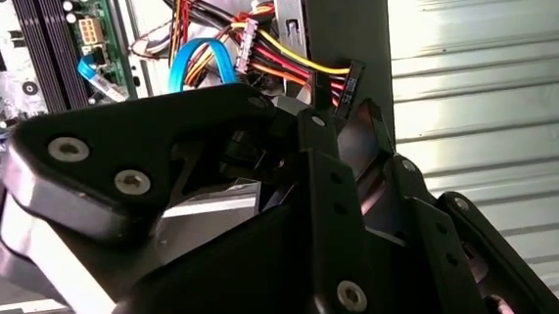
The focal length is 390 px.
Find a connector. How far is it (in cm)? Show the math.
Position in the image: (90, 26)
Endpoints: (88, 18), (94, 43)
Size in pixels = sqrt((94 - 88)^2 + (43 - 18)^2) = 26 px
Real size ≈ 1.9 cm
Depth = focal length * real size / size in pixels = 390 * 1.9 / 26 = 28.5 cm
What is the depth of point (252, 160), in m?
0.112
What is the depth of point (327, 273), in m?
0.067
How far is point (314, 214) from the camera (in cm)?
7.9
